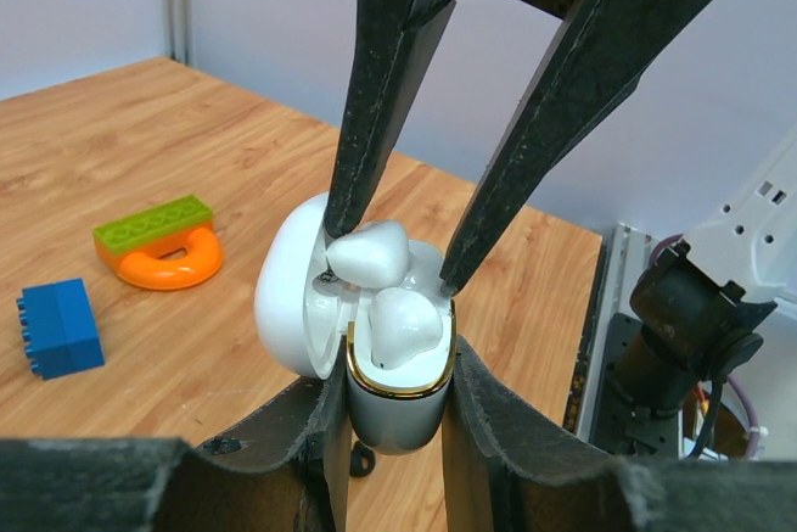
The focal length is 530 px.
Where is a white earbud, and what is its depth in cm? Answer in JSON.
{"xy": [405, 320], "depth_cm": 10.4}
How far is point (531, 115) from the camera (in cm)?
9.5
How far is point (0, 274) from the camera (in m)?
0.418
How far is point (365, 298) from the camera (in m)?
0.114
